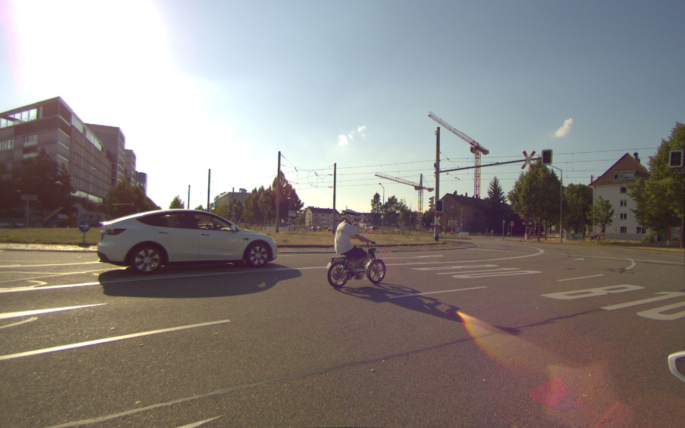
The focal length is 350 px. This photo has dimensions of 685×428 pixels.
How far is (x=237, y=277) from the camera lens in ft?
27.7

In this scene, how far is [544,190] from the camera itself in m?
50.0

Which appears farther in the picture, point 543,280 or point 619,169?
point 619,169

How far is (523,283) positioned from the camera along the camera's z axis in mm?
8775

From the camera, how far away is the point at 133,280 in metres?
7.96

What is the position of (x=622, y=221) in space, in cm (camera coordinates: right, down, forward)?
(5867, 106, 7429)

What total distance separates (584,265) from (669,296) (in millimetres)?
5747

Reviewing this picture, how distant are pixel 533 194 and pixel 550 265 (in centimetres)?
4147

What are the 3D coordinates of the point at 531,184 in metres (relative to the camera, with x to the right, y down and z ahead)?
(26.93, -4.50, 50.93)

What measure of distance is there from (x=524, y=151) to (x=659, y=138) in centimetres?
1855

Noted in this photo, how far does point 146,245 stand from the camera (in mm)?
8653

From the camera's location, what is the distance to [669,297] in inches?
298

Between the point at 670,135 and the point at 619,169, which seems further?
the point at 619,169

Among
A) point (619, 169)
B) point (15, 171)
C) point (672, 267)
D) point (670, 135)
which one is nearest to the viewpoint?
point (672, 267)

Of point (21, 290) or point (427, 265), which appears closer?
point (21, 290)

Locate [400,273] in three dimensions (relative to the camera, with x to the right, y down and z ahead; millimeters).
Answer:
(1539, 1519, 9834)

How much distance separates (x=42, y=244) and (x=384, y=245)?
15.6 meters

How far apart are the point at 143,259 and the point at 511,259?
13.3 m

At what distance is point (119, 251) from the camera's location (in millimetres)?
8279

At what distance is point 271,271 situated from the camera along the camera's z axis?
9.67 metres

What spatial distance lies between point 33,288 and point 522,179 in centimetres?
5567

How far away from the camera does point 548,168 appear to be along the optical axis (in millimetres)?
51202

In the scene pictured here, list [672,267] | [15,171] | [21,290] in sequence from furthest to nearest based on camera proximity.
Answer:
[15,171]
[672,267]
[21,290]
